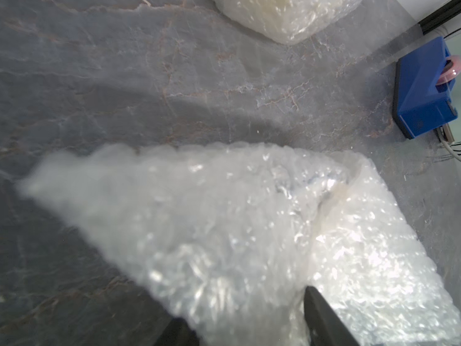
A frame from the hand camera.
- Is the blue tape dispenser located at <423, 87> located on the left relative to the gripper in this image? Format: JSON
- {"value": false}
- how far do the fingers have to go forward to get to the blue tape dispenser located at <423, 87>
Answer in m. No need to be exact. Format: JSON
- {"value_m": 0.27}
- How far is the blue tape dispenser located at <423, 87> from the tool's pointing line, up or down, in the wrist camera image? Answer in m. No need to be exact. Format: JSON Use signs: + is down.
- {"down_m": -0.06}
